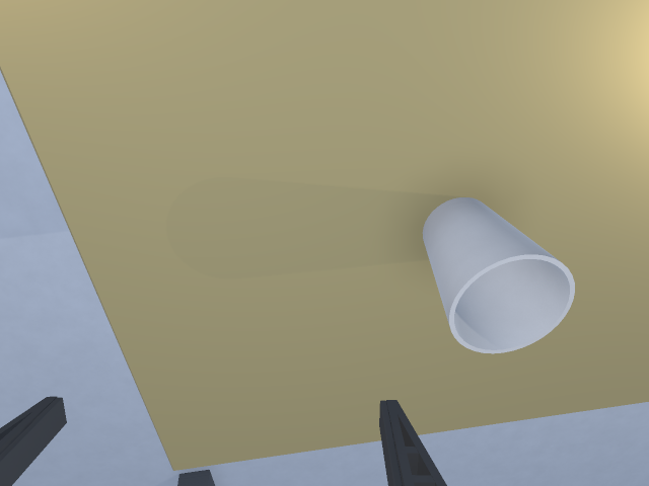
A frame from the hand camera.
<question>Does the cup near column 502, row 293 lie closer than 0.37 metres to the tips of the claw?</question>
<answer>yes</answer>
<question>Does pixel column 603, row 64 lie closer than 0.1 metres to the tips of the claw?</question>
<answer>no</answer>
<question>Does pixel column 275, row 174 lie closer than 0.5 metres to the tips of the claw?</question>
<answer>yes</answer>
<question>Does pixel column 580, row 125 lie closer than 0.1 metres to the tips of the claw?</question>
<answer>no</answer>
